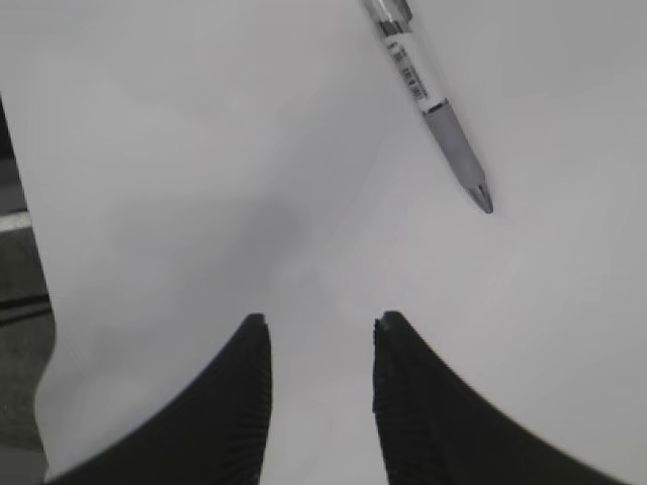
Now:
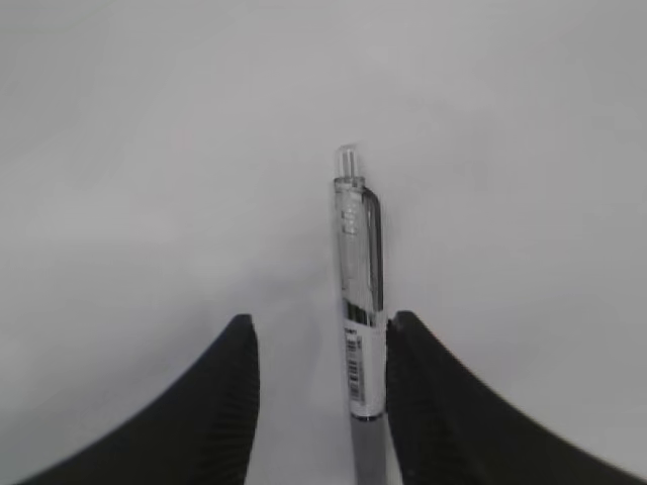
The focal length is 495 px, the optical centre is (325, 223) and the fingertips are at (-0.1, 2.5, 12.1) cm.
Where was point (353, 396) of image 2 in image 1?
[416, 96]
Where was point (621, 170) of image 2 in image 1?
out of view
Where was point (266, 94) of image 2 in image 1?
out of view
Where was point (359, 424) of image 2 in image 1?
[430, 116]
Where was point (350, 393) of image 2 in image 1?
[413, 95]
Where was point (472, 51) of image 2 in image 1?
out of view
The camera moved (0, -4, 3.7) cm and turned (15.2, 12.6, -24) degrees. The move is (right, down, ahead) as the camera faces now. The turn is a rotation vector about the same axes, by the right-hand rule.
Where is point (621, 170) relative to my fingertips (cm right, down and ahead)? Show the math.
In image 1: out of view, so can't triangulate
Depth ≈ 18.8 cm
Right of the camera = (x − centre x) × depth / focal length = (621 − 325) × 18.8 / 495 = 11.2 cm
Down from the camera = (y − centre y) × depth / focal length = (170 − 223) × 18.8 / 495 = -2.0 cm
From the fingertips = (right, down, depth) − fingertips = (11.2, -2.0, 18.8) − (-0.1, 2.5, 12.1) = (11.3, -4.5, 6.7) cm
Between the fingers? no
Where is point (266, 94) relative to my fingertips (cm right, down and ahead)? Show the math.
In image 1: out of view, so can't triangulate
Depth ≈ 18.2 cm
Right of the camera = (x − centre x) × depth / focal length = (266 − 325) × 18.2 / 495 = -2.2 cm
Down from the camera = (y − centre y) × depth / focal length = (94 − 223) × 18.2 / 495 = -4.7 cm
From the fingertips = (right, down, depth) − fingertips = (-2.2, -4.7, 18.2) − (-0.1, 2.5, 12.1) = (-2.1, -7.2, 6.1) cm
Between the fingers? no
